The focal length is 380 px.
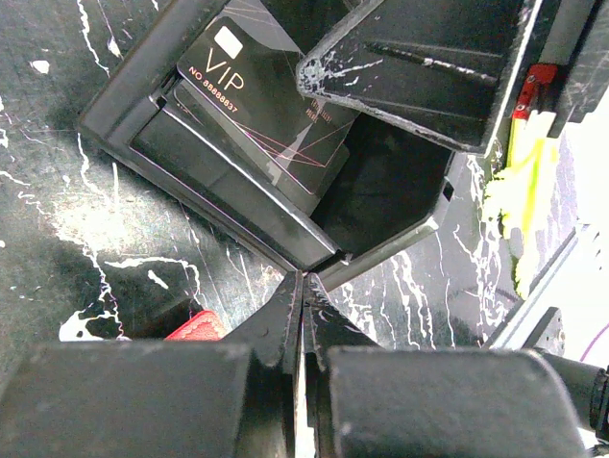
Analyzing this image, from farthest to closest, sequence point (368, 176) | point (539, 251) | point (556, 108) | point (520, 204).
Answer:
point (539, 251), point (520, 204), point (368, 176), point (556, 108)

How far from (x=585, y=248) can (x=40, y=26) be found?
655 millimetres

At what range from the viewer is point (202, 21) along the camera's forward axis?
0.100 meters

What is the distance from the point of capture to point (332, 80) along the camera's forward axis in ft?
0.470

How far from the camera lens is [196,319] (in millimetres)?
159

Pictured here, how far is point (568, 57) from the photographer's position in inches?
4.47

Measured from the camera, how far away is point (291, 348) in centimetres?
7.6

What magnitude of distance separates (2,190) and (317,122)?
133 mm

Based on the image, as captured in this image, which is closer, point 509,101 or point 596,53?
point 596,53

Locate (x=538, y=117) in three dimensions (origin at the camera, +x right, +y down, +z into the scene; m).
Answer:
(0.074, -0.035, 0.118)

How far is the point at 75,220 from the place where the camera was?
0.459 ft

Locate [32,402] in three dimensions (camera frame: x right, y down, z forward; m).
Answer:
(-0.022, 0.014, 0.031)

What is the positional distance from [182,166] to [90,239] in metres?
0.050

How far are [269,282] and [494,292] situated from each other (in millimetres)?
262

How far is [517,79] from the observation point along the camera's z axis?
12.3cm

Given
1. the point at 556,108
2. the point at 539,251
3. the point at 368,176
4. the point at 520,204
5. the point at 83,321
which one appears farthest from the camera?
the point at 539,251

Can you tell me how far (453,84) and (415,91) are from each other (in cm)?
1.3

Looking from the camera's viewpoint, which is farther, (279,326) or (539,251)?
(539,251)

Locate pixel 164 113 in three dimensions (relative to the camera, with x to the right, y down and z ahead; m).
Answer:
(-0.043, -0.036, 0.115)

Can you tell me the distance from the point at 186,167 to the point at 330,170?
0.293 ft

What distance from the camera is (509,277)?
1.247ft

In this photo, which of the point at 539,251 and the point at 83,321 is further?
the point at 539,251

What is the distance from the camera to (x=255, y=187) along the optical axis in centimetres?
13.9
